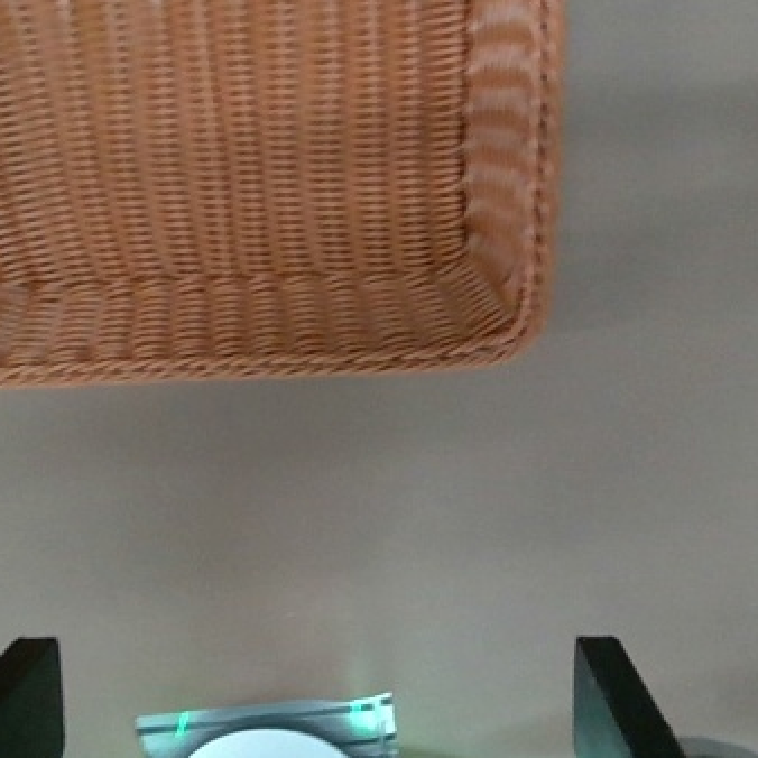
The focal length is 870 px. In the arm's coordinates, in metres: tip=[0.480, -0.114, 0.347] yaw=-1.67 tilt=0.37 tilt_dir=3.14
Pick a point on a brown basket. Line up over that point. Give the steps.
Brown basket: at (167, 117)
Where the gripper would land: (329, 164)
Gap right in the picture ≈ -0.084 m
Gap up in the picture ≈ 0.028 m
Picture right, in the arm's axes = (cos(yaw), sin(yaw)) = (cos(-1.67), sin(-1.67)) = (-0.099, -0.995)
Picture up, in the arm's axes = (-sin(yaw), cos(yaw)) = (0.995, -0.099)
Move = gap right · picture right + gap up · picture up = -0.084 · (-0.099, -0.995) + 0.028 · (0.995, -0.099) = (0.036, 0.081) m
Goal = tip + move = (0.480, -0.114) + (0.036, 0.081) = (0.516, -0.033) m
Distance to move = √(0.036² + 0.081²) = 0.089 m
Lined up before moving (within 0.02 m)? 0.089 ≥ 0.02, so no
